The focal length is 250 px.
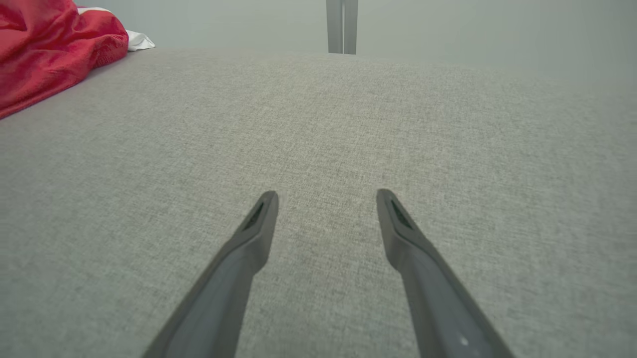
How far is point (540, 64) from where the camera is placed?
0.524 metres

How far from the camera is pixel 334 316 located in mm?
100

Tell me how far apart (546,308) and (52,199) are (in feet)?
0.939

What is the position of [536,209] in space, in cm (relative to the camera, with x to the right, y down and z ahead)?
(11.7, 1.7, 12.6)

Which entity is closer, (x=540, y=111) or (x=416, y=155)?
(x=416, y=155)

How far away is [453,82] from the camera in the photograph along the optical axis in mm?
234

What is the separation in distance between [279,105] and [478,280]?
0.184 m

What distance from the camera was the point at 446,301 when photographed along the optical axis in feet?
0.197

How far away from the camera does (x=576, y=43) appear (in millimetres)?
478

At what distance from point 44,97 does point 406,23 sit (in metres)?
0.655

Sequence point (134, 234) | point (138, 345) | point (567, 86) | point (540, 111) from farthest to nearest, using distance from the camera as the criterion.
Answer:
point (567, 86) → point (540, 111) → point (134, 234) → point (138, 345)

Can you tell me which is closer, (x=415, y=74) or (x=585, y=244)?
(x=585, y=244)

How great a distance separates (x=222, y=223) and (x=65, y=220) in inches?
4.21

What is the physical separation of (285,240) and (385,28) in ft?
2.026

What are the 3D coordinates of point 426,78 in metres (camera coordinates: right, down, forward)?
(0.110, -0.100, 0.244)

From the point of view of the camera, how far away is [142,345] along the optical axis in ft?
0.327

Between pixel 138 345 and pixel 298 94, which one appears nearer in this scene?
pixel 138 345

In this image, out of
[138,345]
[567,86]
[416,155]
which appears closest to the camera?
[138,345]

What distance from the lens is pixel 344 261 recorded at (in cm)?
11.4

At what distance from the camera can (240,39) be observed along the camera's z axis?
69.2cm

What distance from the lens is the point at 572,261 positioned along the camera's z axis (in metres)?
0.107

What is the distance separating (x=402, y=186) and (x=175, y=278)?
5.03 inches

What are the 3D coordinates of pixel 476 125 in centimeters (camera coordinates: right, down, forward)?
(11.8, -3.9, 17.9)
